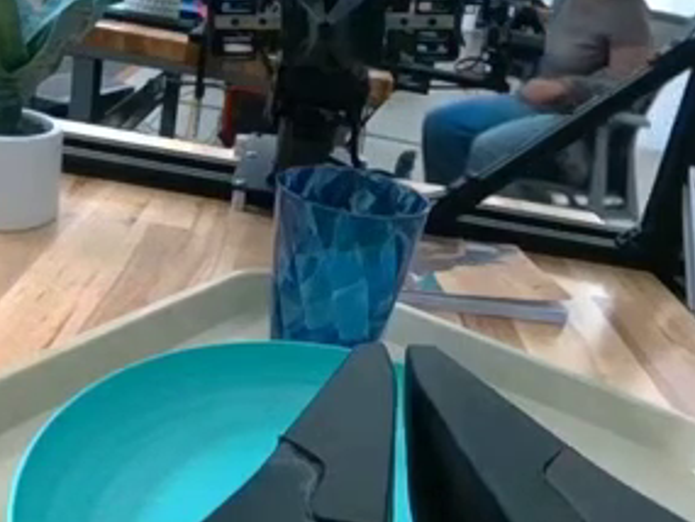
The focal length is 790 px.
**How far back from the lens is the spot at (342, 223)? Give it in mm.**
about 437mm

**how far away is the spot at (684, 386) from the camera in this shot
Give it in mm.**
about 562mm

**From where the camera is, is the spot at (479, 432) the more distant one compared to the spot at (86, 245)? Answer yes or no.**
no

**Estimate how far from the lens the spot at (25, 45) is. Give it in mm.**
about 564mm

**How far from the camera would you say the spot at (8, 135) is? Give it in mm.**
about 571mm

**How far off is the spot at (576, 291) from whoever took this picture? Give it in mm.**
about 694mm

